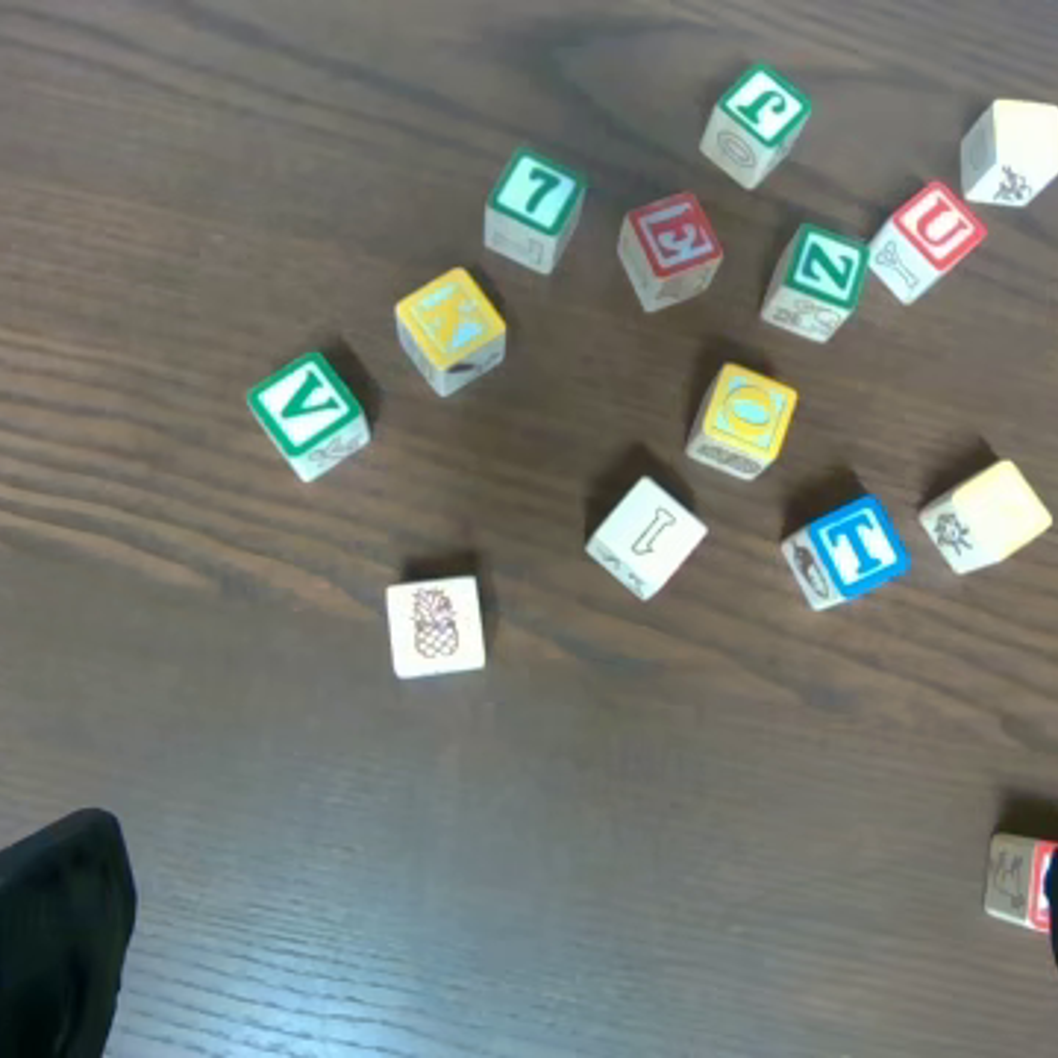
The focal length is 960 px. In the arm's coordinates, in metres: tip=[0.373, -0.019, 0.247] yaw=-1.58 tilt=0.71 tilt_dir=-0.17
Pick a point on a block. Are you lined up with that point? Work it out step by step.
Block: at (448, 321)
Going straight down, the gripper lands at: (480, 793)
Offset right in the picture ≈ -0.020 m
Offset up in the picture ≈ 0.166 m
Picture right, in the arm's axes = (cos(yaw), sin(yaw)) = (cos(-1.58), sin(-1.58)) = (-0.009, -1.000)
Picture up, in the arm's axes = (-sin(yaw), cos(yaw)) = (1.000, -0.009)
Move = offset right × picture right + offset up × picture up = -0.020 × (-0.009, -1.000) + 0.166 × (1.000, -0.009) = (0.166, 0.019) m
New position = tip + move = (0.373, -0.019) + (0.166, 0.019) = (0.539, 0.000) m
Length of the move = √(0.166² + 0.019²) = 0.167 m
Lined up (within 0.02 m)? 0.167 ≥ 0.02, so no
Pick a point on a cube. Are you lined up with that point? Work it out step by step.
Cube: at (312, 415)
Going straight down, the gripper lands at: (480, 793)
Offset right in the picture ≈ -0.064 m
Offset up in the picture ≈ 0.127 m
Picture right, in the arm's axes = (cos(yaw), sin(yaw)) = (cos(-1.58), sin(-1.58)) = (-0.009, -1.000)
Picture up, in the arm's axes = (-sin(yaw), cos(yaw)) = (1.000, -0.009)
Move = offset right × picture right + offset up × picture up = -0.064 × (-0.009, -1.000) + 0.127 × (1.000, -0.009) = (0.128, 0.063) m
New position = tip + move = (0.373, -0.019) + (0.128, 0.063) = (0.501, 0.044) m
Length of the move = √(0.128² + 0.063²) = 0.143 m
Lined up (within 0.02 m)? 0.143 ≥ 0.02, so no
